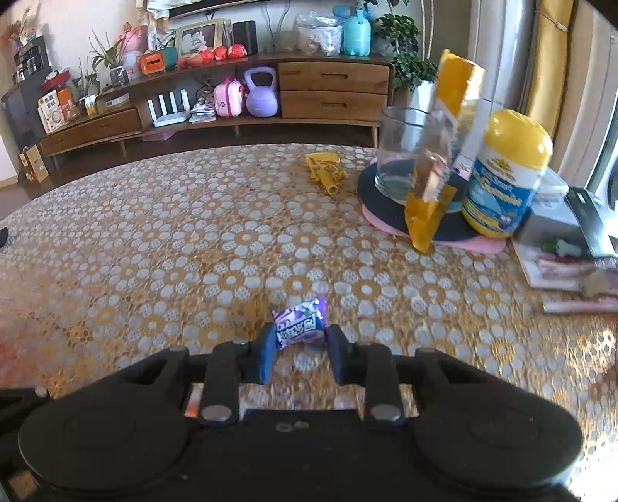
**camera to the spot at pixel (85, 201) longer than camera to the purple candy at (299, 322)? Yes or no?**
Yes.

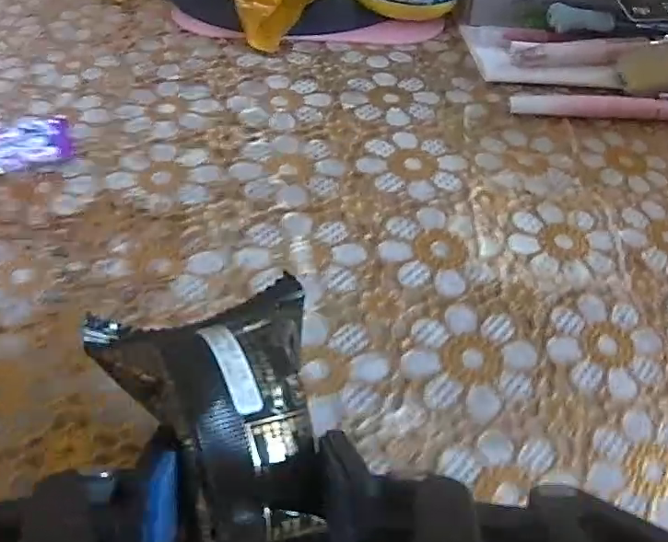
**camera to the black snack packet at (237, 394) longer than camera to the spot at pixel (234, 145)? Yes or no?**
No.

